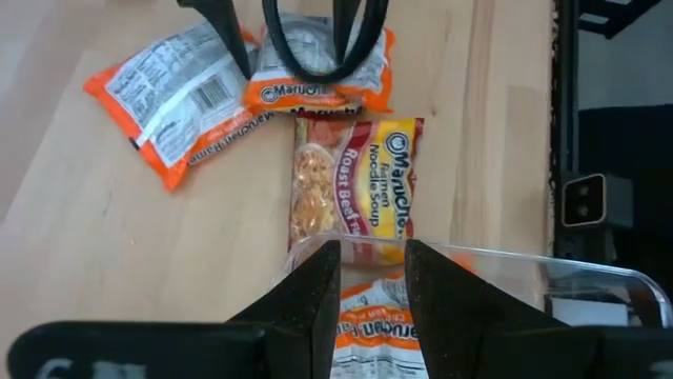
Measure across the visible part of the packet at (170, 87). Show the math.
Real span ~ 10.8 cm
Edges: (142, 50), (217, 151)
Apparent span = sqrt((217 - 142)**2 + (151 - 50)**2) = 126 px
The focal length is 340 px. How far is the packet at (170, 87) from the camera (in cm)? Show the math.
Depth = focal length * real span / apparent span = 340 * 10.8 / 126 = 29.1 cm
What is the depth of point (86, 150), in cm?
30.3
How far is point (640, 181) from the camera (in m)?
0.338
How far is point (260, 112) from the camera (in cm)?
31.0
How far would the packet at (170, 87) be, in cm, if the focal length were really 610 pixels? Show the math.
Depth = focal length * real span / apparent span = 610 * 10.8 / 126 = 52.3 cm
